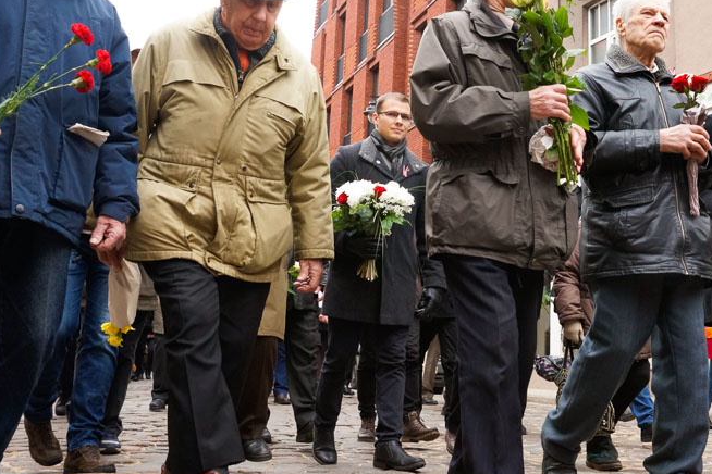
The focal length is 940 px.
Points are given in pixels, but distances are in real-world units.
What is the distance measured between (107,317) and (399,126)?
2467 mm

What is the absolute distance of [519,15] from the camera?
3742 millimetres

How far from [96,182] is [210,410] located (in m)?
0.91

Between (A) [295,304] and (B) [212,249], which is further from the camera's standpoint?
(A) [295,304]

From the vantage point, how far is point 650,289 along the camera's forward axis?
3.97 m

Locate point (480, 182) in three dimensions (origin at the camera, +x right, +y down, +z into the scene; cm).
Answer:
(48, -21, 361)

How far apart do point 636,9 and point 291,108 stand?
177 centimetres

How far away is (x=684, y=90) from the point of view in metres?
4.15

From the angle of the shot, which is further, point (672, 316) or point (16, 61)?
point (672, 316)

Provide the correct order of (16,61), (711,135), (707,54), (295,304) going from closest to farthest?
(16,61) < (711,135) < (295,304) < (707,54)

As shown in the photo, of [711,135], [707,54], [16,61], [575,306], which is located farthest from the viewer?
[707,54]

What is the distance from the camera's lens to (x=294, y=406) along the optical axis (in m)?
7.49

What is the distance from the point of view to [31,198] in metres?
3.05

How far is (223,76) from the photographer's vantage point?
3.74 metres

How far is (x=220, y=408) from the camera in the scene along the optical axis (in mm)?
3441

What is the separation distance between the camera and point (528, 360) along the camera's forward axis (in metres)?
3.74

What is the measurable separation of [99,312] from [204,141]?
214 cm

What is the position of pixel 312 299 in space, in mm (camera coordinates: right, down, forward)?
(-359, 526, 8061)

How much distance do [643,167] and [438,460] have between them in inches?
111

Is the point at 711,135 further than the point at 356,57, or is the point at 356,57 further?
the point at 356,57

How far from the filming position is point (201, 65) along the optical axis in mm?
3709

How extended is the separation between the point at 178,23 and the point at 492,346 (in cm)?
178

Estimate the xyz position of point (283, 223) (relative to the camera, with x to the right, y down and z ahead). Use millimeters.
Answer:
(-287, -56, 3791)
